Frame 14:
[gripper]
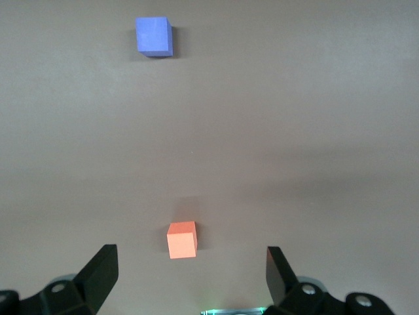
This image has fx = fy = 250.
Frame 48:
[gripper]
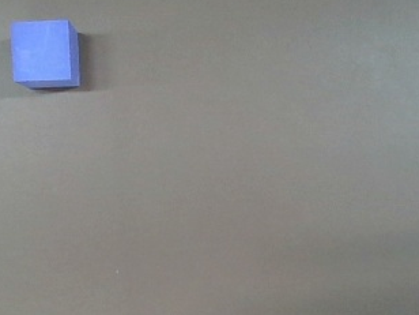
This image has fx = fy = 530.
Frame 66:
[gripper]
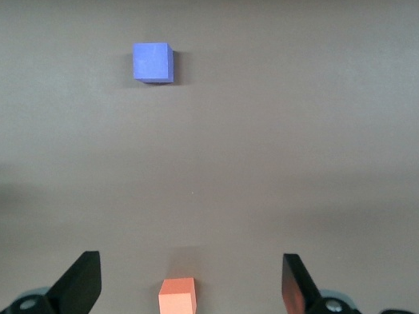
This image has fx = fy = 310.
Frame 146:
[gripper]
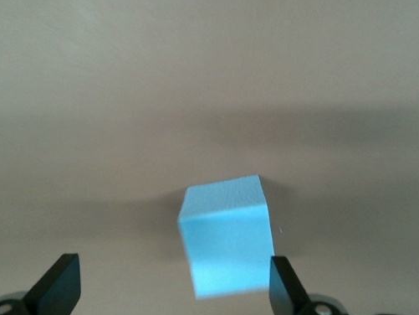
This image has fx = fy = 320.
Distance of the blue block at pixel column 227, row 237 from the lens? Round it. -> 21 cm
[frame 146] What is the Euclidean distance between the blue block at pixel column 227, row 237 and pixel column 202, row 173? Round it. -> 7 cm
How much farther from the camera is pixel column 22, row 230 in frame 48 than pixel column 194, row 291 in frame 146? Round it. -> 29 cm
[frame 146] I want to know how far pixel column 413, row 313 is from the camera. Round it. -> 29 cm
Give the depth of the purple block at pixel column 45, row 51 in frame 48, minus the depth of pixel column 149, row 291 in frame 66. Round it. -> -12 cm
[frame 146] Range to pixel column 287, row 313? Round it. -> 12 cm
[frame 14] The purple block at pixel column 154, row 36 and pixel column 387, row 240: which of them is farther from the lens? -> Pixel column 387, row 240
